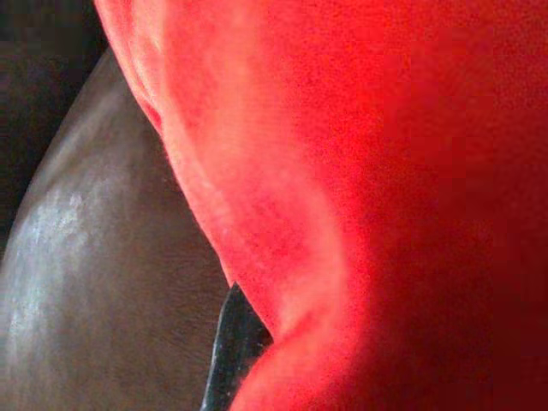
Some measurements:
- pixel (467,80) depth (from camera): 58 millimeters
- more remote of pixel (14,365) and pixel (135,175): Pixel (14,365)
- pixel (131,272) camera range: 216 millimeters
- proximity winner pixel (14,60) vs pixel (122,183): Pixel (122,183)
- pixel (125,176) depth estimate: 243 millimeters
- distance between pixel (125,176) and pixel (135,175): 11 millimeters
